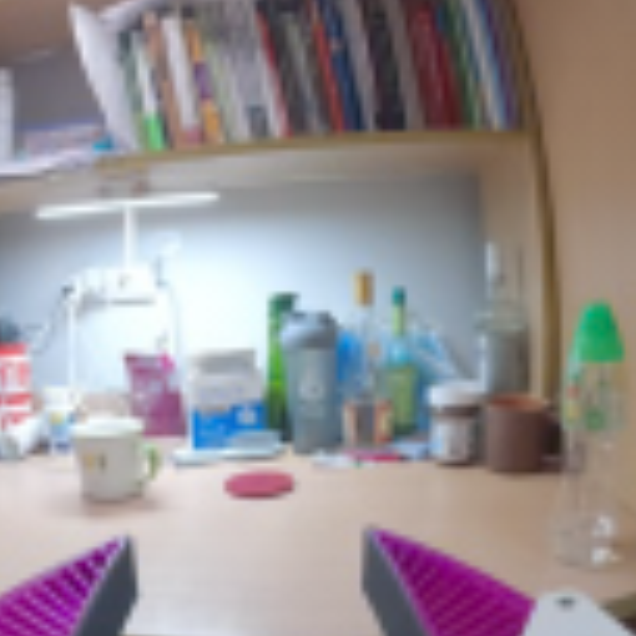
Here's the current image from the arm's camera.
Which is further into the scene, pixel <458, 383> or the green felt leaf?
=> not found
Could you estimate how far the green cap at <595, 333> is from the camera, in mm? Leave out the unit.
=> 420
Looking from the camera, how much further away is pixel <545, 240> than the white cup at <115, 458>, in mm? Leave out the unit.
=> 106
